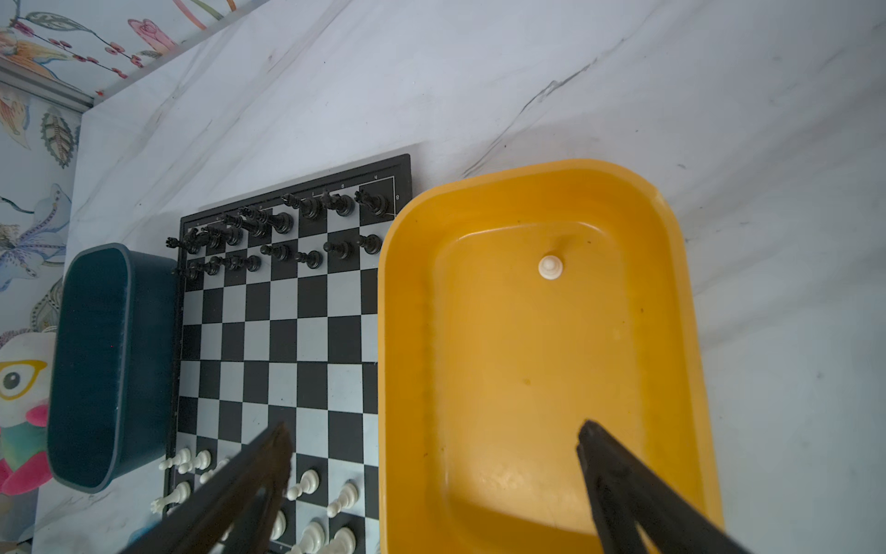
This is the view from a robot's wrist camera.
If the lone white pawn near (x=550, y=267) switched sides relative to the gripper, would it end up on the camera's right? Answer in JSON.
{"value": "no"}
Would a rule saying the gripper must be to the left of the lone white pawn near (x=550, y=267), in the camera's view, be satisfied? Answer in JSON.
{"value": "yes"}
